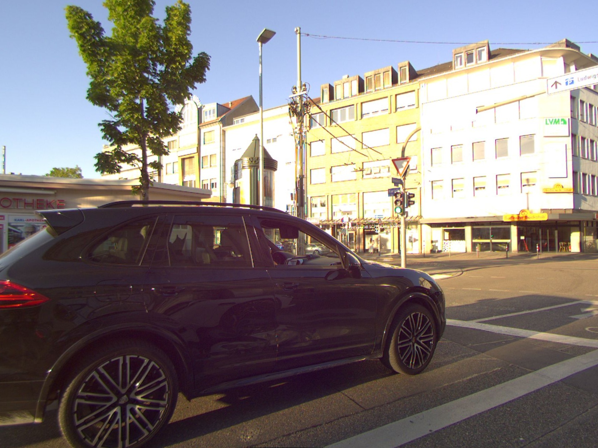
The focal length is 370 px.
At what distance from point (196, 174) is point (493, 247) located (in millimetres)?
38672

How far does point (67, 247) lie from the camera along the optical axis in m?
2.32

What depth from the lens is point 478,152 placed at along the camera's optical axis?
39.9 metres

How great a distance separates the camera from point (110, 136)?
884 centimetres

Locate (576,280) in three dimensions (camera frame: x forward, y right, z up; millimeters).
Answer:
(11497, 8370, -1655)

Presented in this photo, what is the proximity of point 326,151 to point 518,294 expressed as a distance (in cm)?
3470

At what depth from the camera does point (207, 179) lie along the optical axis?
51.9m

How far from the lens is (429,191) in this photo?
36174mm

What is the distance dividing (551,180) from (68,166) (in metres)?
79.8

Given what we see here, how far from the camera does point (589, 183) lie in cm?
3457

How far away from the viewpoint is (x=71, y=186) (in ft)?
52.9

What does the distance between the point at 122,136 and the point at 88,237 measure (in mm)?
7159

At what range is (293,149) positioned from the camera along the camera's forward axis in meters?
17.0

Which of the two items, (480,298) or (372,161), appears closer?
(480,298)

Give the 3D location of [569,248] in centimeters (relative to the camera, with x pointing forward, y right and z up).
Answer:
(3254, 2308, -198)

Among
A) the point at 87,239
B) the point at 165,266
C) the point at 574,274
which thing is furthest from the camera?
the point at 574,274

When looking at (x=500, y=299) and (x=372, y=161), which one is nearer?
(x=500, y=299)

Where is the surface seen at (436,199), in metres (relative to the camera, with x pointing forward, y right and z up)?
(35.84, 13.09, 2.26)

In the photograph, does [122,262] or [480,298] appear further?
[480,298]

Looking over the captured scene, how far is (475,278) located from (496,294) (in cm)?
393

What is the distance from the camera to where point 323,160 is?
1672 inches

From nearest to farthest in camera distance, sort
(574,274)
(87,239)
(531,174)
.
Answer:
(87,239)
(574,274)
(531,174)

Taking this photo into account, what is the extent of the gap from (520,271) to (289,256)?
1351cm
